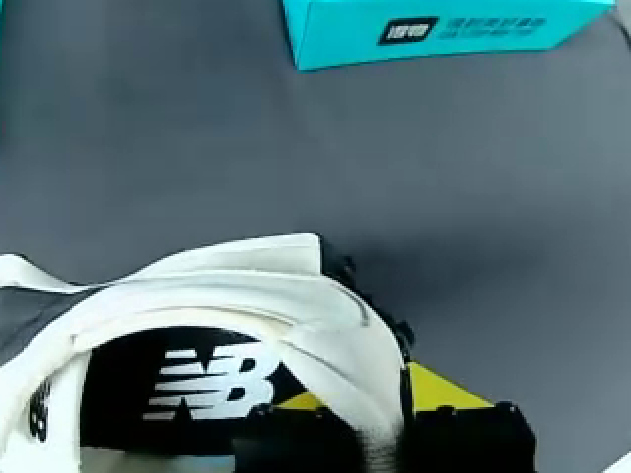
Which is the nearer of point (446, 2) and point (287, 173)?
point (446, 2)

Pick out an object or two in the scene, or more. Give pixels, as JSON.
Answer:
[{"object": "shoe", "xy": [96, 412]}]

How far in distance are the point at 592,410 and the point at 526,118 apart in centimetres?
42.6

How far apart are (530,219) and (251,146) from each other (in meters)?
0.339

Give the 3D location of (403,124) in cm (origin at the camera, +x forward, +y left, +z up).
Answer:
(44.9, -9.6, 12.6)

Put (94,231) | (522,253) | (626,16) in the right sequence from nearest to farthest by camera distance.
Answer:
(94,231), (522,253), (626,16)

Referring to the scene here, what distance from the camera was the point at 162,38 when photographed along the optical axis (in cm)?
42.3

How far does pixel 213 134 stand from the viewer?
426 mm

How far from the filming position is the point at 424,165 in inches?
17.73

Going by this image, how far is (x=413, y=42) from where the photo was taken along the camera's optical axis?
1.358 feet

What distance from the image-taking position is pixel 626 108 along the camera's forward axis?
19.50 inches

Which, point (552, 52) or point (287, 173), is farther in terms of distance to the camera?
point (552, 52)

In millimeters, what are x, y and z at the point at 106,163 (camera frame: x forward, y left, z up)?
(411, 230, 74)

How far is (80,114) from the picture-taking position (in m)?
0.409

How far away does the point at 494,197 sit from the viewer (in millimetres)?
459

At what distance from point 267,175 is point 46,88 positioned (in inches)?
11.82

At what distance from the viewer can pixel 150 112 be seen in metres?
0.419

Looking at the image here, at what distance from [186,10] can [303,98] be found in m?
0.184
